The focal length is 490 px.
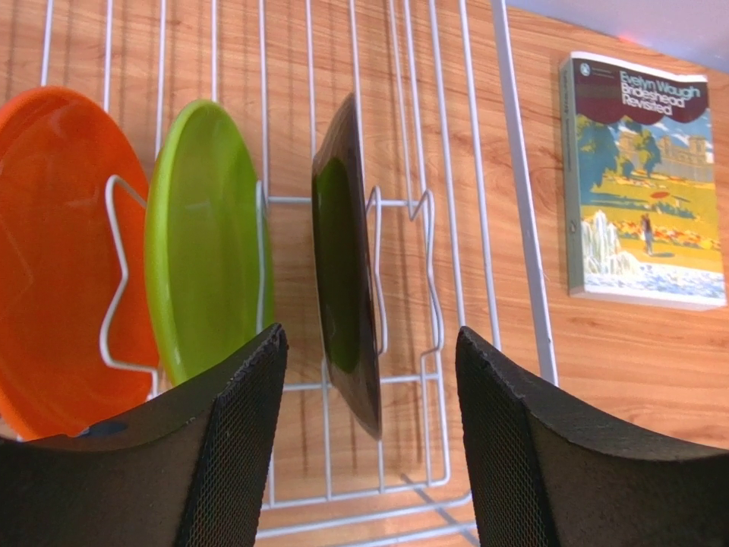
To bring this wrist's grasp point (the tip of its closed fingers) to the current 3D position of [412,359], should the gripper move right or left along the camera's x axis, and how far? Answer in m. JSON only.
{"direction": "right", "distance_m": 0.030}

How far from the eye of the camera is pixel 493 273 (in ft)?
1.157

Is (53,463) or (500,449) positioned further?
(500,449)

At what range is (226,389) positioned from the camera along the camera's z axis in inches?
3.70

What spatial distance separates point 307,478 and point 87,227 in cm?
18.4

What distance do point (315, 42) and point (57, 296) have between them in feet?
0.838

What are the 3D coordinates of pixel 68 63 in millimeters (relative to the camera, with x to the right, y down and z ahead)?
(-182, -129, 304)

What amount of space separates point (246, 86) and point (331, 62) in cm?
6.5

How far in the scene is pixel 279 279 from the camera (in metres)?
0.311

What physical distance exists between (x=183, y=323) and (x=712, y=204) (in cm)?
41.4

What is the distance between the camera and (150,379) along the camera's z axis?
0.245 metres

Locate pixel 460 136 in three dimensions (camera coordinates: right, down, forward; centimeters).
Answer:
(7.2, -10.2, 36.9)

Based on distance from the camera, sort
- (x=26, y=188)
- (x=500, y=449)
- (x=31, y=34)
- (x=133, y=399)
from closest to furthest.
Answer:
(x=500, y=449), (x=26, y=188), (x=133, y=399), (x=31, y=34)

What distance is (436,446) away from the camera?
316 millimetres

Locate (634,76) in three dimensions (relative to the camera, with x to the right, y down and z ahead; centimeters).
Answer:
(22.0, -16.0, 39.5)

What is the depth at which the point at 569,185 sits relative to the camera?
37.6 centimetres

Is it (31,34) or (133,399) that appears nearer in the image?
(133,399)

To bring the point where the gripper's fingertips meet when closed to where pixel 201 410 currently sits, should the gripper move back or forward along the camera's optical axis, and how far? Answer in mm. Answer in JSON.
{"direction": "back", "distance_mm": 66}

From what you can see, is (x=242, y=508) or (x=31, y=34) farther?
(x=31, y=34)

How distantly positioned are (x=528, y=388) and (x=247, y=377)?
57 millimetres

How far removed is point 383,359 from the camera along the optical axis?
0.319 metres

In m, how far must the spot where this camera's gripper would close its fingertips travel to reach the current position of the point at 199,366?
0.066

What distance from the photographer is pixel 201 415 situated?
8.1 centimetres

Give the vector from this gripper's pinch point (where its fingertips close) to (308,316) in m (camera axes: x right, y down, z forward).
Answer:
(-0.037, 0.007, 0.162)

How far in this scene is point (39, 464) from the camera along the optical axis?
44mm

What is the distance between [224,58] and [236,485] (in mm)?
308

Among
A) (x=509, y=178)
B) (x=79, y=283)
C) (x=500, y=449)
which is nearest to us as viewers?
(x=500, y=449)
